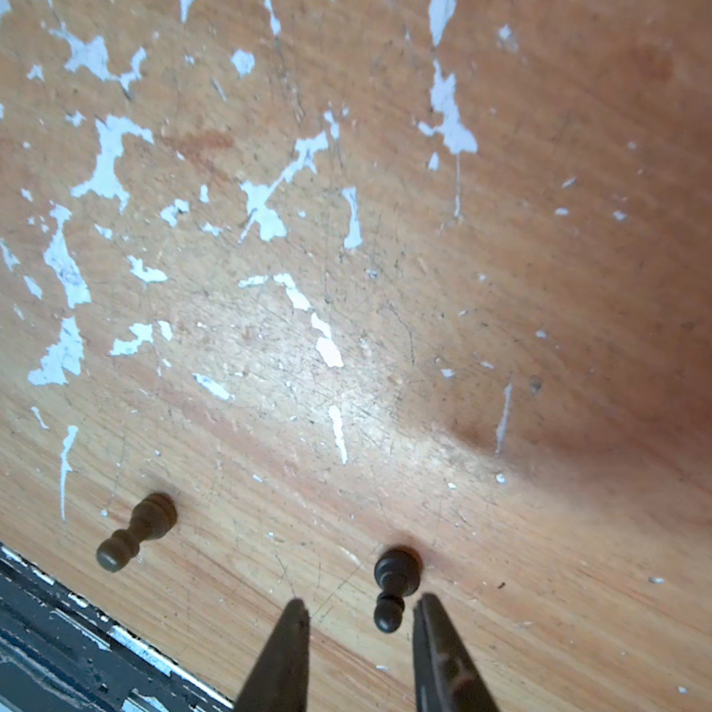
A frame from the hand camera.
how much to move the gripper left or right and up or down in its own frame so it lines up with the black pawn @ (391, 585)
right by 0.3 inches; down by 1.2 inches

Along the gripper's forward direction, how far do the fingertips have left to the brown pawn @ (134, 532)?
2.2 inches

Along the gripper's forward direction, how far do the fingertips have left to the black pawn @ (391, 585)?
1.3 inches

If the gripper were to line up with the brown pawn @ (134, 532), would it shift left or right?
left

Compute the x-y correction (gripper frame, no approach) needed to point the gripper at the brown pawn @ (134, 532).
left by 3.4 inches; down by 1.3 inches

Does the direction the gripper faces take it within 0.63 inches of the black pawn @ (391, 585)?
no

